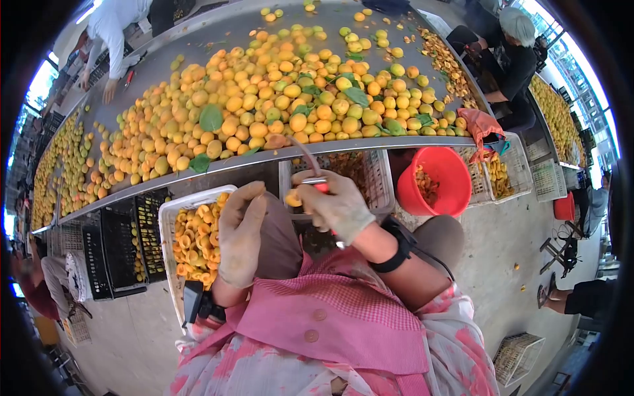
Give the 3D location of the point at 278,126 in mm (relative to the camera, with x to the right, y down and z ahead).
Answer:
(-87, -199, 448)

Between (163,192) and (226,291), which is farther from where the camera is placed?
(163,192)

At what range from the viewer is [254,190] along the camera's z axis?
0.280 metres

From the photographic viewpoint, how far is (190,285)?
0.239 m

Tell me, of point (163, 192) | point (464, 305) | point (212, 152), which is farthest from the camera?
point (163, 192)

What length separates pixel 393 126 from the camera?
445 mm

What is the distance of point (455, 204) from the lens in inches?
26.37

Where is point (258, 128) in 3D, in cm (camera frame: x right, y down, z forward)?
(-13.2, -19.1, 43.4)

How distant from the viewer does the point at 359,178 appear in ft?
2.893

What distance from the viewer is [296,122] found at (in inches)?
17.55

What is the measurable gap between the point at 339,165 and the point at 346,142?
44.5 centimetres

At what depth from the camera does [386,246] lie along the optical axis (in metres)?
0.266

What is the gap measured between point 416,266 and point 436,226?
0.200 meters

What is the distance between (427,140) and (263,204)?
0.448 meters

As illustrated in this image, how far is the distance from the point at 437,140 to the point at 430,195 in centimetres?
48.0

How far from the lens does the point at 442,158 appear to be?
69.4 cm

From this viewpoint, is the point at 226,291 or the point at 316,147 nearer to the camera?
the point at 226,291

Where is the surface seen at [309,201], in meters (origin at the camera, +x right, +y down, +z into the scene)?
(-0.008, -0.012, 0.288)

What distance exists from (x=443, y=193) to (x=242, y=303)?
3.041 feet

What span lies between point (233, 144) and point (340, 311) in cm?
44.3

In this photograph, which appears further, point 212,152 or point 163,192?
point 163,192

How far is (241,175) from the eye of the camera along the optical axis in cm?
87.6

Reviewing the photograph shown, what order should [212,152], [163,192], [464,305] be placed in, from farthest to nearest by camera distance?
[163,192]
[212,152]
[464,305]
